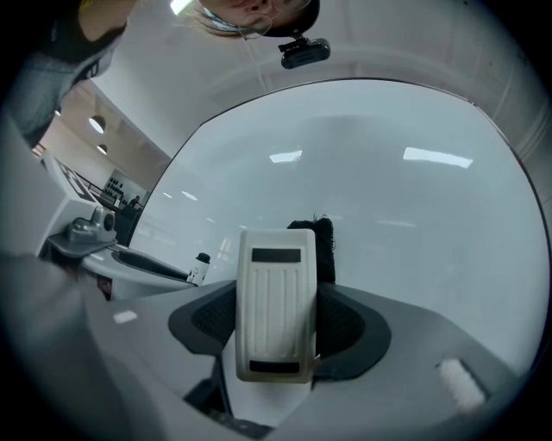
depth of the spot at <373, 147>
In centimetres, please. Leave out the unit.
13.0

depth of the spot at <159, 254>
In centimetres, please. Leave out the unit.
23.9

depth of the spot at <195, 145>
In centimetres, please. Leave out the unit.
44.5

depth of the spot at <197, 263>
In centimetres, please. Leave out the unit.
11.2

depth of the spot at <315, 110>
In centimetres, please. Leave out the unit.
22.2

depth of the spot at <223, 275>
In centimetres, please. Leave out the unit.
14.4

